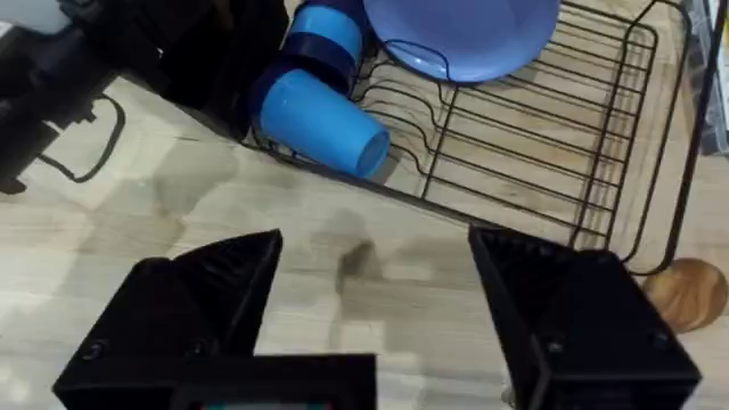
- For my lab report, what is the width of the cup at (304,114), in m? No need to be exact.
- about 0.06m
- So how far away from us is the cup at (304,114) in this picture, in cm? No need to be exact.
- about 37cm
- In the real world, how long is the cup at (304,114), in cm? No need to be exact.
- about 13cm
